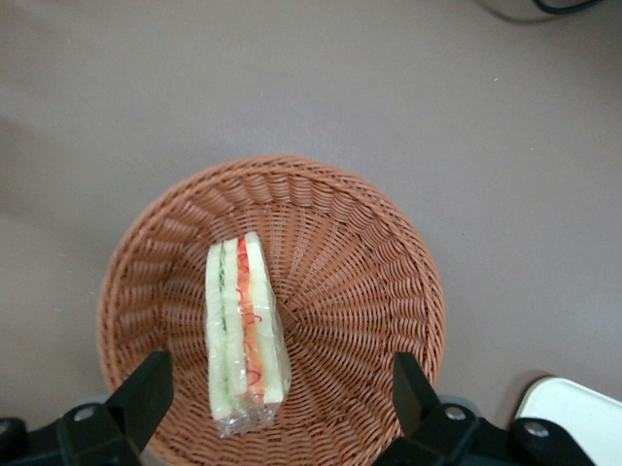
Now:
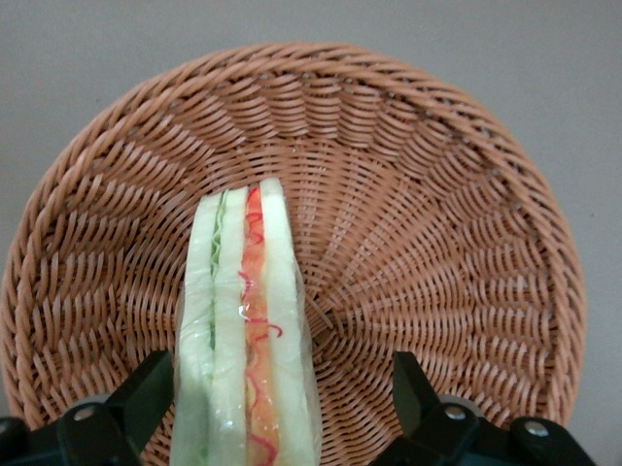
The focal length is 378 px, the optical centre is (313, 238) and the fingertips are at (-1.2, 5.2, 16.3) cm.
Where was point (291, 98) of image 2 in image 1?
[259, 185]
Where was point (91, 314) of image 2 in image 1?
[146, 323]
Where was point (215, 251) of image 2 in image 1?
[221, 278]
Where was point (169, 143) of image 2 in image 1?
[189, 216]
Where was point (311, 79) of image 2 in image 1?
[269, 175]
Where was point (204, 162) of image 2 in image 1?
[209, 223]
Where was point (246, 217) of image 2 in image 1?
[238, 257]
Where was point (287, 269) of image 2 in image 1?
[261, 286]
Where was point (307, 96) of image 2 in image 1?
[268, 183]
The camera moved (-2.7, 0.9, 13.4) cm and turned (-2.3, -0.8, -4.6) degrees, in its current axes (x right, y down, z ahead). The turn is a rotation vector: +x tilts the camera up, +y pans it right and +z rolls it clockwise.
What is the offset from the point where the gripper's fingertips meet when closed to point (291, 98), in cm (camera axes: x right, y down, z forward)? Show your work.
Match in image 1: (259, 185)
Lens distortion: small
Corrected for the turn = (259, 185) rotated by (2.3, 0.8, 4.6) degrees = (269, 166)
Shift in y = 166 - 98 = 68 px
Pixels from centre = 166 - 238 = -72 px
Depth = (focal length * move down - pixels from centre * move ahead) / shift = (378 * 0.9 - (-72) * 13.4) / 68 = (340.2 - (-964.8)) / 68 = 1305 / 68 = 19.2 cm
Right of the camera = (x - centre x) * depth / focal length = (291 - 313) * 19.2 / 378 = -1.1 cm
Down from the camera = (y - centre y) * depth / focal length = (98 - 238) * 19.2 / 378 = -7.1 cm
From the fingertips = (right, down, depth) - fingertips = (-1.1, -7.1, 19.2) - (-1.2, 5.2, 16.3) = (0.1, -12.3, 2.9) cm
Between the fingers? no
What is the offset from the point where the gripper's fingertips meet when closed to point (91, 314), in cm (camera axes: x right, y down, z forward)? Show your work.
Match in image 1: (146, 323)
Lens distortion: small
Corrected for the turn = (146, 323) rotated by (2.3, 0.8, 4.6) degrees = (148, 294)
Shift in x = 148 - 91 = 57 px
Pixels from centre = 148 - 313 = -165 px
Depth = (focal length * move right - pixels from centre * move ahead) / shift = (378 * (-2.7) - (-165) * 13.4) / 57 = (-1020.6 - (-2211)) / 57 = 1190.4 / 57 = 20.9 cm
Right of the camera = (x - centre x) * depth / focal length = (91 - 313) * 20.9 / 378 = -12.3 cm
Down from the camera = (y - centre y) * depth / focal length = (314 - 238) * 20.9 / 378 = 4.2 cm
From the fingertips = (right, down, depth) - fingertips = (-12.3, 4.2, 20.9) - (-1.2, 5.2, 16.3) = (-11.1, -1.0, 4.6) cm
Between the fingers? no
